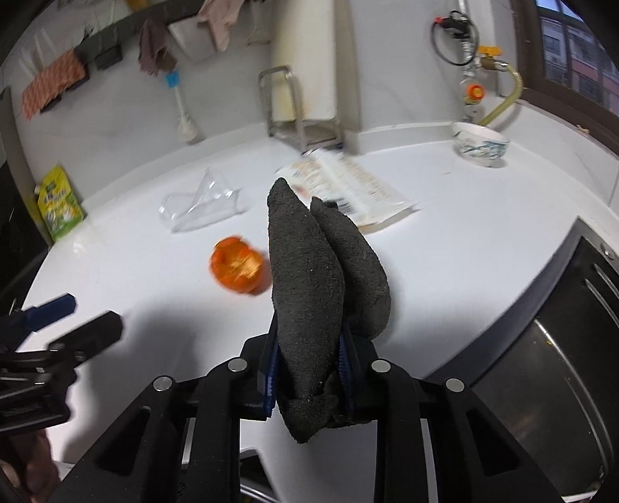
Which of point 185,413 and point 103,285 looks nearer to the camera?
point 185,413

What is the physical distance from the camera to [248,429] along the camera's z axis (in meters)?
0.11

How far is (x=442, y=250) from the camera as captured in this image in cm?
20.5

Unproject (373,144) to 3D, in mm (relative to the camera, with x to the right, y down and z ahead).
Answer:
(112, -188, 390)

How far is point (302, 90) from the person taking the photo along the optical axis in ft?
1.07

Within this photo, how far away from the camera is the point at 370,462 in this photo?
0.302 feet

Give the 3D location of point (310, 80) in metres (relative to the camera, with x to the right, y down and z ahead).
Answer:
(0.002, -0.254, 0.300)

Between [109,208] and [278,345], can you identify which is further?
[109,208]

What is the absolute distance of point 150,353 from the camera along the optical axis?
156 millimetres

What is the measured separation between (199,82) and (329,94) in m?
0.35

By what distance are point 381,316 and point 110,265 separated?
1.111 ft

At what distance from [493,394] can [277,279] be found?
0.15 m

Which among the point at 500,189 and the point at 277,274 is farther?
the point at 500,189

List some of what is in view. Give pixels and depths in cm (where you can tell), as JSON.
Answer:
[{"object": "stove", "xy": [546, 350]}, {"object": "dark grey cloth", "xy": [319, 278], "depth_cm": 9.5}]

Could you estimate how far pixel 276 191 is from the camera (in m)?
0.12

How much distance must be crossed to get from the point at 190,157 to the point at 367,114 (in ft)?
1.35

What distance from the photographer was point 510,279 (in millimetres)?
166

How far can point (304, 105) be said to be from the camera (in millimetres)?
340
